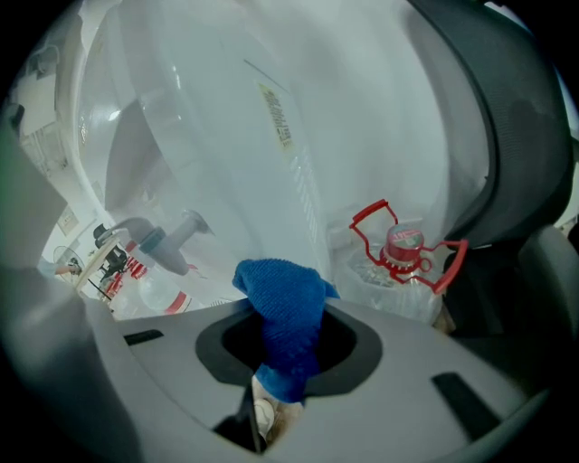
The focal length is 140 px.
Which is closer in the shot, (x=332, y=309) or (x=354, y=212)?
(x=332, y=309)

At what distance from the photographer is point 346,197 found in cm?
32.1

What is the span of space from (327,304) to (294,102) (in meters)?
0.330

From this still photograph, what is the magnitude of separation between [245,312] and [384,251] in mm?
240

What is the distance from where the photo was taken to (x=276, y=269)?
0.272ft

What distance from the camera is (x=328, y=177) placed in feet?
0.988

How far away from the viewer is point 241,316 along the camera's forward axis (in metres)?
0.066

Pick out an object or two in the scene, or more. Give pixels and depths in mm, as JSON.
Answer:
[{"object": "blue cloth", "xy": [281, 290], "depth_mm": 74}]

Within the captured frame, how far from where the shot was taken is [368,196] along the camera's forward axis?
12.02 inches

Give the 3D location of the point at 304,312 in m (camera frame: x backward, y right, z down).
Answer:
(-0.070, 0.009, 0.048)

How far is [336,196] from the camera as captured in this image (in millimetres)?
325

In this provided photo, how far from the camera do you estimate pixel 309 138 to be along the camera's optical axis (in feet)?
0.842

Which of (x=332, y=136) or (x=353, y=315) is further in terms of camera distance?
(x=332, y=136)

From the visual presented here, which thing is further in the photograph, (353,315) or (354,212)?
(354,212)

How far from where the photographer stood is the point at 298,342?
0.063m

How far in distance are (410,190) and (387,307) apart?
273mm

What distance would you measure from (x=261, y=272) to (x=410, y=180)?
37.6cm

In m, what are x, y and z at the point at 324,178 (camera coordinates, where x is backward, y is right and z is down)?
(-0.305, 0.083, -0.116)
